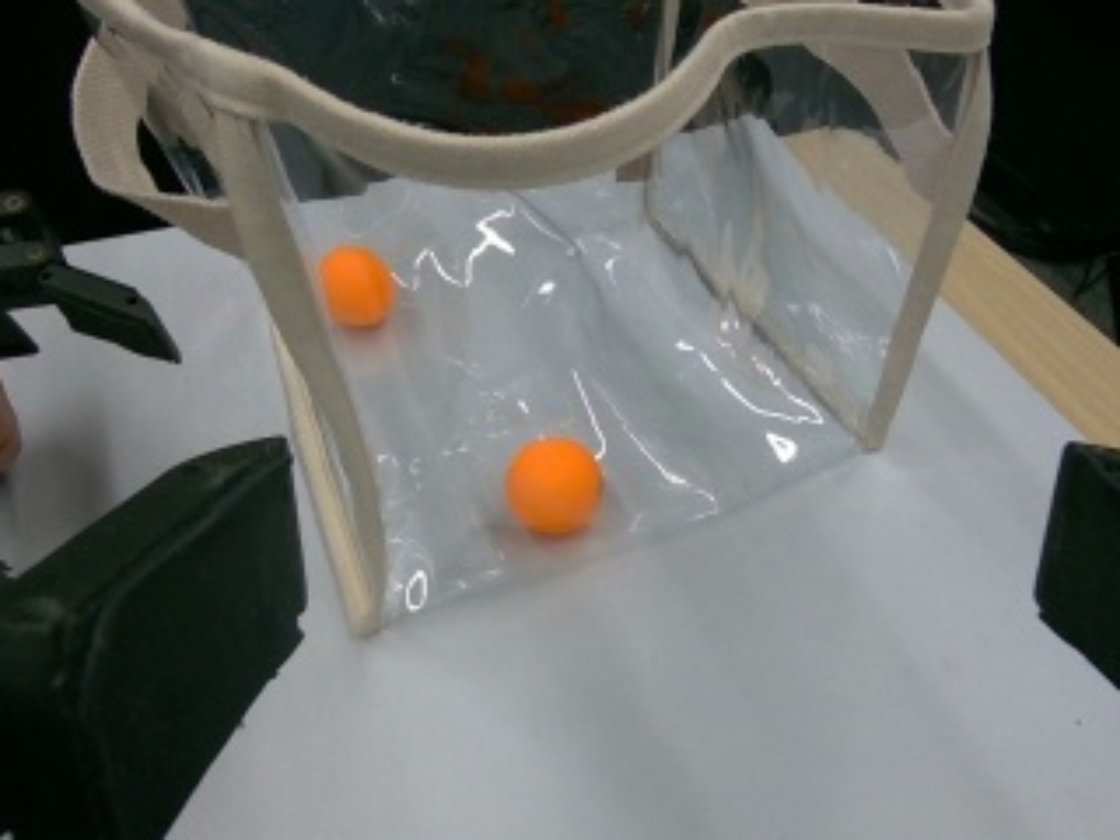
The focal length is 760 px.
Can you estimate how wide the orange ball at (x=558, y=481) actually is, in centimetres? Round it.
~4 centimetres

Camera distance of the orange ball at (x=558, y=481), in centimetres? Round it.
~29 centimetres

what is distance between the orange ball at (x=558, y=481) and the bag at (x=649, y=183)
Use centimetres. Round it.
~23 centimetres

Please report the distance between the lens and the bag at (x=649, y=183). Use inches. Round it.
~18 inches

